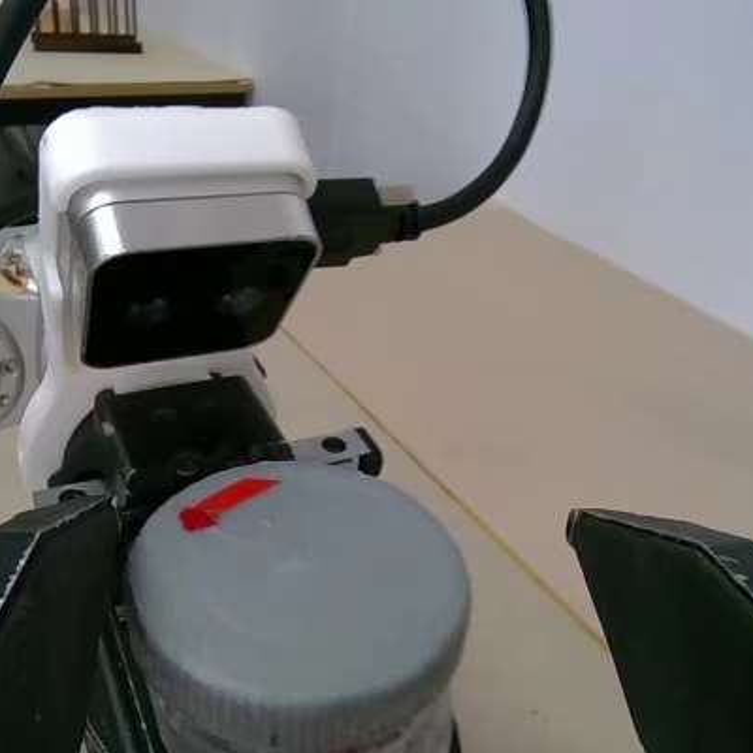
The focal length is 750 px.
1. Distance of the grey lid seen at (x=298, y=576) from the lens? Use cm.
9.9
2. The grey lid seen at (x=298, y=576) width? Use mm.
44
